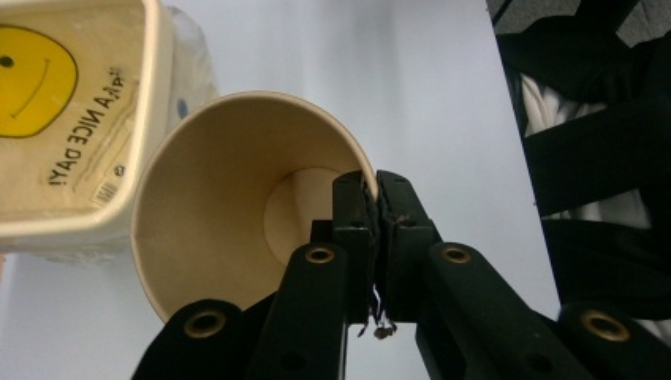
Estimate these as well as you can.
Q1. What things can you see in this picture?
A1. I can see a beige cup, a pale container with a yellow smiley face and a plastic bag, a white table, a black gripper, and some dark straps or fabric on the right.

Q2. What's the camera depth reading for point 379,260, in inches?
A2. 3.4

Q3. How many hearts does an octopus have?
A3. An octopus has three hearts.

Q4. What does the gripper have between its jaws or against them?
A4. The rim of a cup

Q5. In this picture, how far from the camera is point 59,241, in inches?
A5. 7.2

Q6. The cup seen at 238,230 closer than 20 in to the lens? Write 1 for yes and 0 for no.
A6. 1

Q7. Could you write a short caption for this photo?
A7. A black gripper pinches the rim of an empty cup on a white table beside a container with a smiley face.

